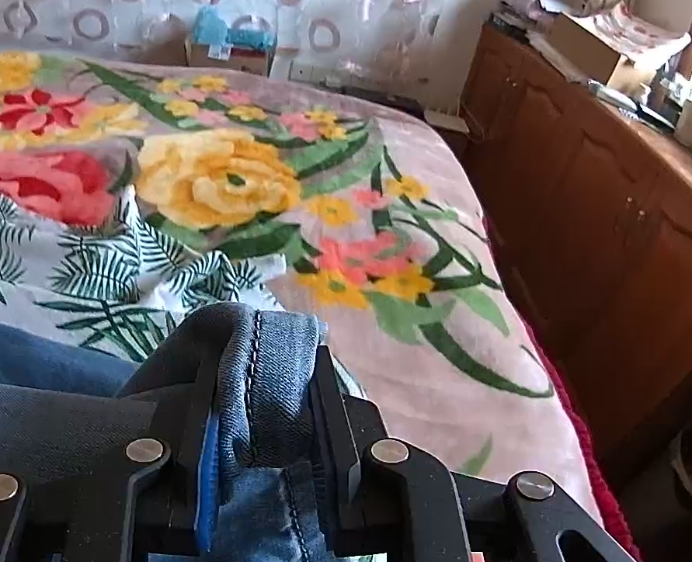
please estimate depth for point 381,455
8.0 centimeters.
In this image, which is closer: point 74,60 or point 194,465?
Point 194,465.
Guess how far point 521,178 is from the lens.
152.5 centimeters.
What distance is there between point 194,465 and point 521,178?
162.3 centimeters.
